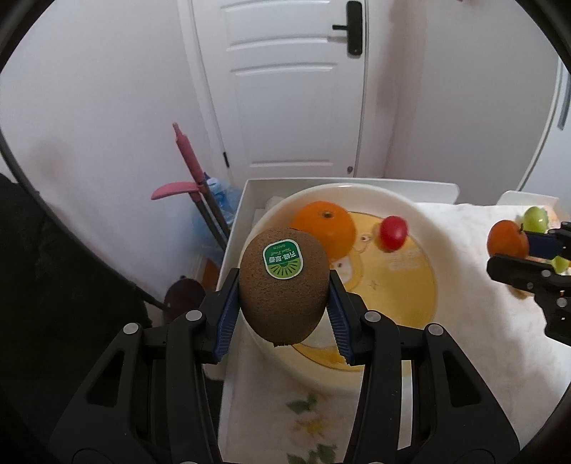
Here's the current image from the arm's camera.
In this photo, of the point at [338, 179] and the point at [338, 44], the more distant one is the point at [338, 44].
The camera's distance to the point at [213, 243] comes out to 79.4 centimeters.
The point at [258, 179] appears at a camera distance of 23.2 centimeters.
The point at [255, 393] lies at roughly 12.4 centimeters from the camera.
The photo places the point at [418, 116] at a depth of 72.1 centimeters.
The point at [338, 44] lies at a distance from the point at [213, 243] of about 98.4 centimeters.
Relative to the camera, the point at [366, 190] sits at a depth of 21.9 centimeters.
